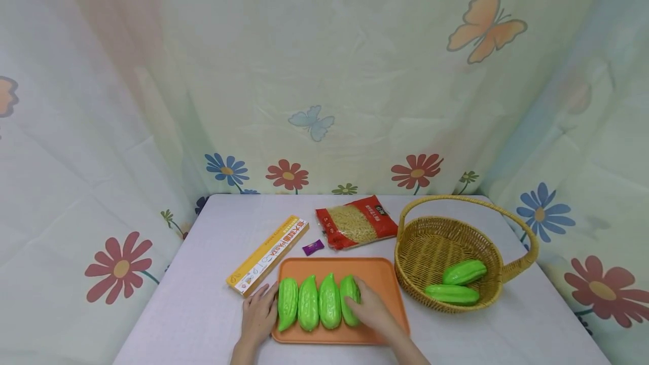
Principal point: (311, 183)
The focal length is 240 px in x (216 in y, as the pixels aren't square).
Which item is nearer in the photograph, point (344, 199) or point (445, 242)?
point (445, 242)

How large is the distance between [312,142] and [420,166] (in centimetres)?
34.9

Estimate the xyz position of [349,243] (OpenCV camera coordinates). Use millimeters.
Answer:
(108, 191, 689)

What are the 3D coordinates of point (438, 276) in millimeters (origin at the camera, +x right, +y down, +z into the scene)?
(323, 265, 615)

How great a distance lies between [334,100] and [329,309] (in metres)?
0.552

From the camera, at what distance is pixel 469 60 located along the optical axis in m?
0.547

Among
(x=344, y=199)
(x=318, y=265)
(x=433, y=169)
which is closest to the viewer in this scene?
(x=318, y=265)

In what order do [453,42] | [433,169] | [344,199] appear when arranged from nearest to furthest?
1. [453,42]
2. [433,169]
3. [344,199]

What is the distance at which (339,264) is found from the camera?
26.24 inches

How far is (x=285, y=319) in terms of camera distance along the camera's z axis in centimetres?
52.8

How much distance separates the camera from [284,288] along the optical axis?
0.576 m

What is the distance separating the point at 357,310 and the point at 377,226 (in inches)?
11.43

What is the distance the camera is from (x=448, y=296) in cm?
52.6

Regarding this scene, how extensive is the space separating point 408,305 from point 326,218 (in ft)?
1.075

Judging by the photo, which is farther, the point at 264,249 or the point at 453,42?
the point at 264,249

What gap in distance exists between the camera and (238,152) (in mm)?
762

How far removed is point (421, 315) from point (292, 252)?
35.6cm

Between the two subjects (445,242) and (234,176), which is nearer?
(445,242)

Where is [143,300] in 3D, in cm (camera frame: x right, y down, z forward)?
(-43.0, 33.2, 61.7)

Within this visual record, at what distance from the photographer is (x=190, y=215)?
88.5 centimetres

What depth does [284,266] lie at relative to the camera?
2.183ft

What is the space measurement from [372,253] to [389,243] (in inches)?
2.22

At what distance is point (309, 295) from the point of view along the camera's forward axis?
557 mm
